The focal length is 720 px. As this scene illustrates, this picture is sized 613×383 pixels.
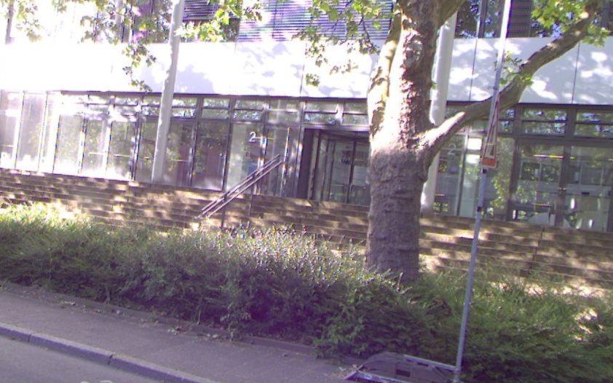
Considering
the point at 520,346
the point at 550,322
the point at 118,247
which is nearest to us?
the point at 520,346

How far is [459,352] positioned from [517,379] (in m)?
0.62

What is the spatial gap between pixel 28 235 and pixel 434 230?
8.94 meters

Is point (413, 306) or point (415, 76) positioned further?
point (415, 76)

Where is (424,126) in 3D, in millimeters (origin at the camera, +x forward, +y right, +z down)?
(9103, 1372, -748)

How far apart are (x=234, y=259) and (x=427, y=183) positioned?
102 inches

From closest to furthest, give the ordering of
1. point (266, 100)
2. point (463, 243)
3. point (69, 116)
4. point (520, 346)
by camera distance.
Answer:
point (520, 346) → point (463, 243) → point (266, 100) → point (69, 116)

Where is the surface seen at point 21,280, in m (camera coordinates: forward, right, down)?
(10.34, -4.31, 1.31)

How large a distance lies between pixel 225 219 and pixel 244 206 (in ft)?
3.91

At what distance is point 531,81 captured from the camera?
9.50 m

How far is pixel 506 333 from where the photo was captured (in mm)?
8115

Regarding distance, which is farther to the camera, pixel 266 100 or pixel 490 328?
pixel 266 100

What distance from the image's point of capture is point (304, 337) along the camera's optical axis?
8.64 meters

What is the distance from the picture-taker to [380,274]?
29.2ft

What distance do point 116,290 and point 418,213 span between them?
4.10 meters

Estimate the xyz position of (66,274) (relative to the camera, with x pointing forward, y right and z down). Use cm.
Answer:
(999, -346, 115)

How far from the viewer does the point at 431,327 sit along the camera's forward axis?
8226mm

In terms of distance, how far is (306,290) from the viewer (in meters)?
8.64

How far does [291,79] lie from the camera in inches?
907

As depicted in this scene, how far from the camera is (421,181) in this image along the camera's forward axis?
9.00m

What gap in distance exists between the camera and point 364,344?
27.3ft

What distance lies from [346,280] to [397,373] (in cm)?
159

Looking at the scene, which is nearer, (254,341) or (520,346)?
(520,346)
